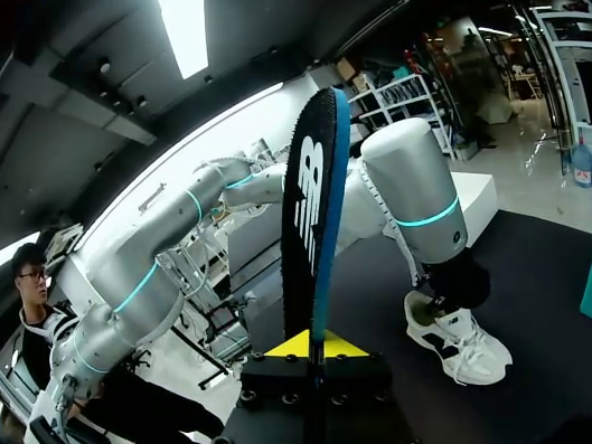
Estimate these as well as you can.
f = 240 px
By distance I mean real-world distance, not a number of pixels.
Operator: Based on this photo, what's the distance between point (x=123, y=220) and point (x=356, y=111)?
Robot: The distance of point (x=123, y=220) from point (x=356, y=111) is about 18.4 feet.
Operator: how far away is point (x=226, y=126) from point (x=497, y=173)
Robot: The vector from point (x=497, y=173) to point (x=226, y=126) has a length of 15.4 feet.
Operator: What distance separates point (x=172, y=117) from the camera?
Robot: The camera's distance to point (x=172, y=117) comes out to 13.2 feet.
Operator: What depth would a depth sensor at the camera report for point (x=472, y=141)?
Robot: Along the camera's viewing axis, point (x=472, y=141) is 8.7 feet out.
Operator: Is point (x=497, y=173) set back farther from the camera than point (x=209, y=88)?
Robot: no
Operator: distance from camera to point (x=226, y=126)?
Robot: The image puts point (x=226, y=126) at a depth of 14.5 feet.
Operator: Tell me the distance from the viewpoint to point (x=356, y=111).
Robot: The range from the camera to point (x=356, y=111) is 15.6 feet.
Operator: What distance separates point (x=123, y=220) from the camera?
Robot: Point (x=123, y=220) lies at roughly 13.4 feet from the camera.
